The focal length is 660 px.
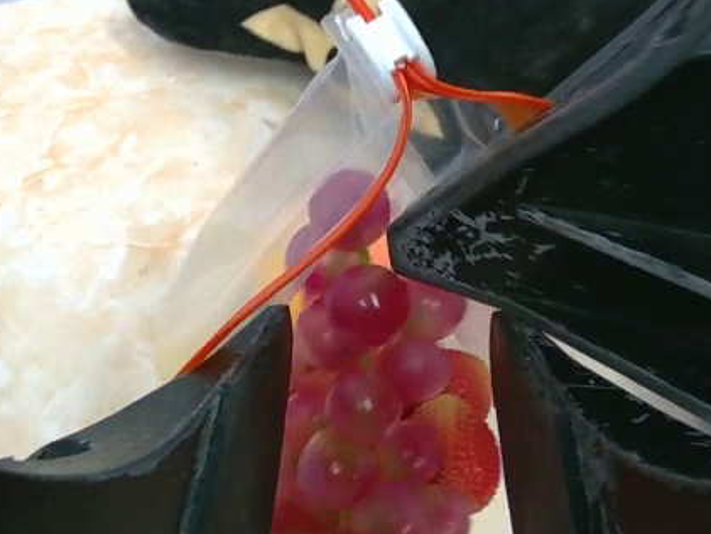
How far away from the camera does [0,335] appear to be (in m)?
0.373

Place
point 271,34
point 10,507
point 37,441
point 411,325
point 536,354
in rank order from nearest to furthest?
point 10,507
point 536,354
point 411,325
point 37,441
point 271,34

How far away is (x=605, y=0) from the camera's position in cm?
34.7

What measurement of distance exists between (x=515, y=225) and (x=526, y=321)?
0.021 metres

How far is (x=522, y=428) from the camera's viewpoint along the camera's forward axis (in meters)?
0.107

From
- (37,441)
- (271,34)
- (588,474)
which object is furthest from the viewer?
(271,34)

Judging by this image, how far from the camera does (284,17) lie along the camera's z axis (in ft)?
1.469

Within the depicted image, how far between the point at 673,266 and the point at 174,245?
359 mm

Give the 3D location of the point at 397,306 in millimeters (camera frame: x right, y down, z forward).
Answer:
(9, 8, 141)

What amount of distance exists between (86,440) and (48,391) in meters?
0.313

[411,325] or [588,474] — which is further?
[411,325]

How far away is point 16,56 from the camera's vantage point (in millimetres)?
476

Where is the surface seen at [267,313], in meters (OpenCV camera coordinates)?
(-0.019, 0.010, 0.143)

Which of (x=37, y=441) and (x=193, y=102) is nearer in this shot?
(x=37, y=441)

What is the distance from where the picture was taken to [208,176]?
45.2 centimetres

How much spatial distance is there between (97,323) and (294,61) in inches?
8.88

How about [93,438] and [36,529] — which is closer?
[36,529]

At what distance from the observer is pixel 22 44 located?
0.483 m

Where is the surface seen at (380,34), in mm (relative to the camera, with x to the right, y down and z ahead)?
(4, -36, 101)

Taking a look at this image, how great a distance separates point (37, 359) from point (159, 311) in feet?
0.223

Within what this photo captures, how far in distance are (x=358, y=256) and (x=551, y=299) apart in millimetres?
43

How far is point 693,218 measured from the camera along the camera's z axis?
9.8 cm

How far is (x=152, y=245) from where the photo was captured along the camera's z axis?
0.417 meters
